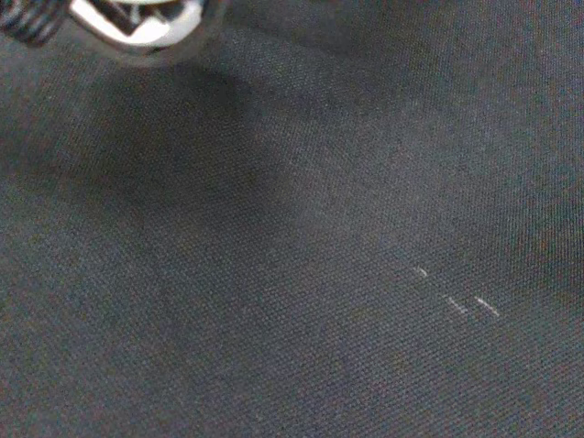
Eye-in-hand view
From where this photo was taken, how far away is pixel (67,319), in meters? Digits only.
0.10
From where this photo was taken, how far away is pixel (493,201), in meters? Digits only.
0.13
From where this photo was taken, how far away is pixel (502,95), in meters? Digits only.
0.14
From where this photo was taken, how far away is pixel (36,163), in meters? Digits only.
0.12
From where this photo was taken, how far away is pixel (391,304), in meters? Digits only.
0.11
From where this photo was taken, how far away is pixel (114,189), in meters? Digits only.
0.12
